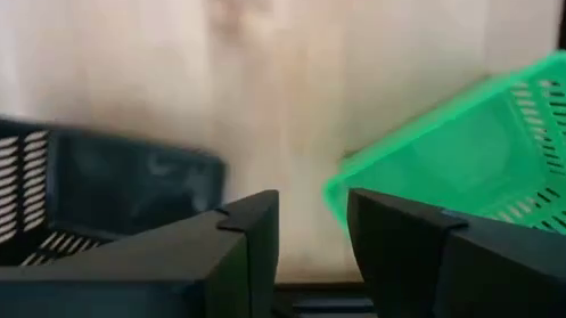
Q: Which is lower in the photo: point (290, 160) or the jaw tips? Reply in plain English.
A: The jaw tips are lower in the photo.
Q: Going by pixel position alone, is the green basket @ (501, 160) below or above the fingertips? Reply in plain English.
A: The green basket @ (501, 160) appears above the fingertips in the photo.
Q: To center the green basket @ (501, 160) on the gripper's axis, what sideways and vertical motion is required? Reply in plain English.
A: The alignment correction needed for the green basket @ (501, 160) in the tool frame is 154 mm to the right and 46 mm down.
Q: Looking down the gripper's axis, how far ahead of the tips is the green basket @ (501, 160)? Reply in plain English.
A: To be level with the green basket @ (501, 160), the gripper must still advance 152 mm.
